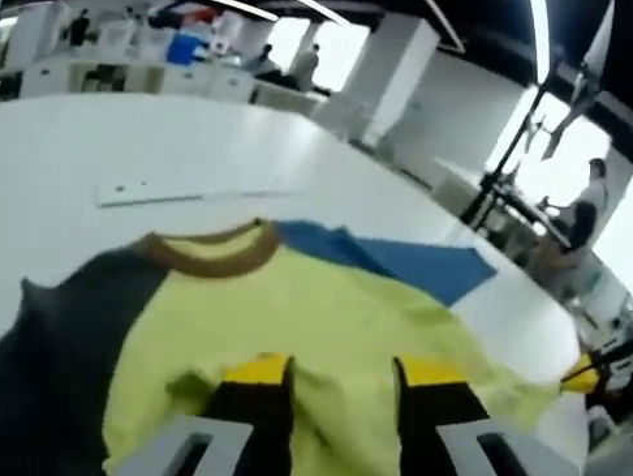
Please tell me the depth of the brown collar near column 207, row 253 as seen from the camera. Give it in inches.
roughly 9.2 inches

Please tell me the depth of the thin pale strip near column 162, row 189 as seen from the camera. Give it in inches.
roughly 11.8 inches

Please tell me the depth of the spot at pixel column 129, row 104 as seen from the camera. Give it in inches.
roughly 21.0 inches

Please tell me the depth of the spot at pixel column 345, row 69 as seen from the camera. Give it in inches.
roughly 171.6 inches

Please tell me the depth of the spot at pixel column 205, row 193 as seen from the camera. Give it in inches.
roughly 13.0 inches

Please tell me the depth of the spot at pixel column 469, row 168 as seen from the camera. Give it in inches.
roughly 149.5 inches

